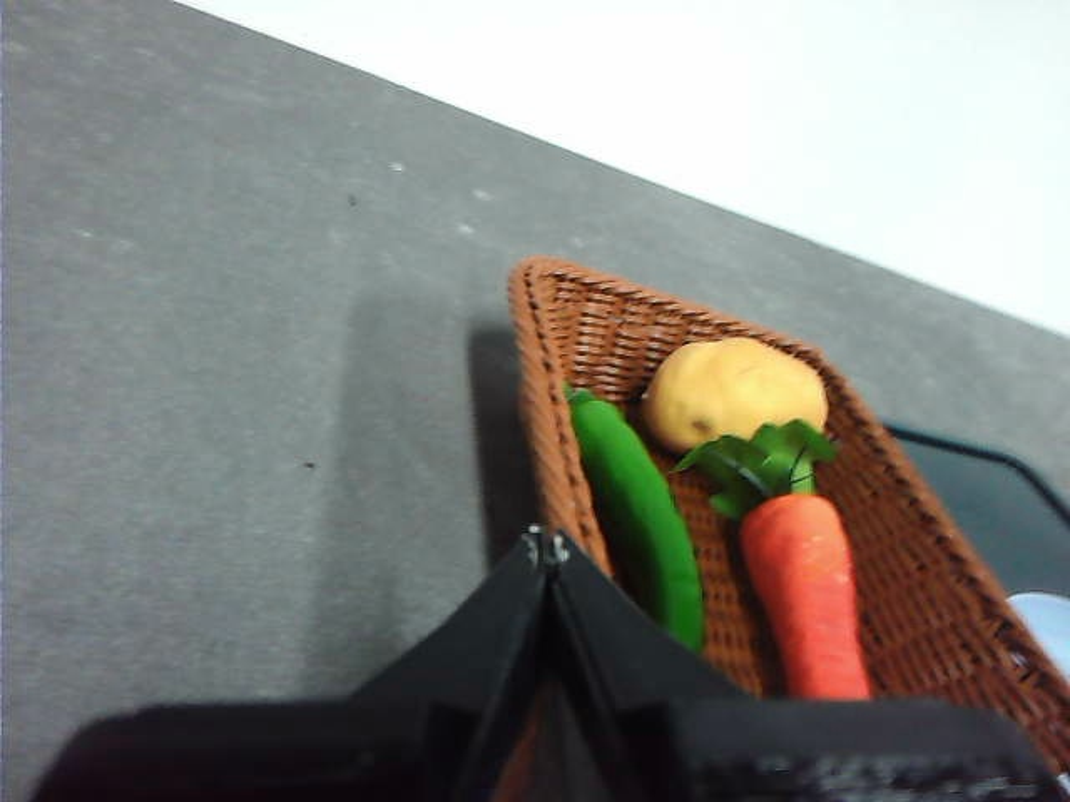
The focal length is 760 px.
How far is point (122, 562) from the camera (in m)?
0.23
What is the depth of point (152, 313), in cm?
32.1
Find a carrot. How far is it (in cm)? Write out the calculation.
Pixel: (801, 578)
Edge pixels: (766, 614), (854, 588)
Size in pixels = √((854 - 766)² + (614 - 588)²) = 92 px
Actual size ≈ 3.5 cm
Distance from the camera = focal length × actual size / size in pixels = 760 × 3.5 / 92 = 28.9 cm
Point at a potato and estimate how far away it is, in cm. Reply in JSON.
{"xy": [736, 391], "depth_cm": 34.7}
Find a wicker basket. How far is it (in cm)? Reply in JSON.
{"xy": [552, 391], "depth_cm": 28.1}
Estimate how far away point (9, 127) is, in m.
0.39
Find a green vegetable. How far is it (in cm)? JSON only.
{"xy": [636, 508], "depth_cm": 29.0}
